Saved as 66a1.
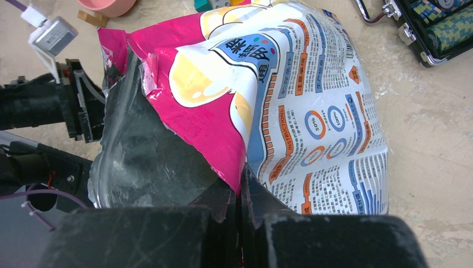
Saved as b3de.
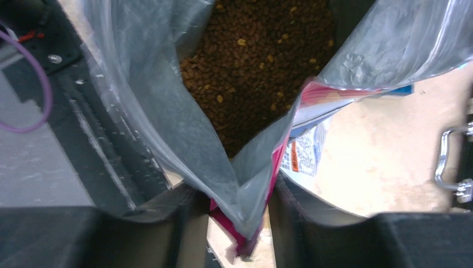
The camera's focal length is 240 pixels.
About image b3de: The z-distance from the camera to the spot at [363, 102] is 40.1 cm.
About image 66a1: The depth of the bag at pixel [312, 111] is 20.0 cm.
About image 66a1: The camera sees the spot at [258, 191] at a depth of 9.8 cm.
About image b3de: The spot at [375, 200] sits 38.7 cm from the camera.
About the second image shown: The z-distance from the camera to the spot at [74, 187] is 36.7 cm.
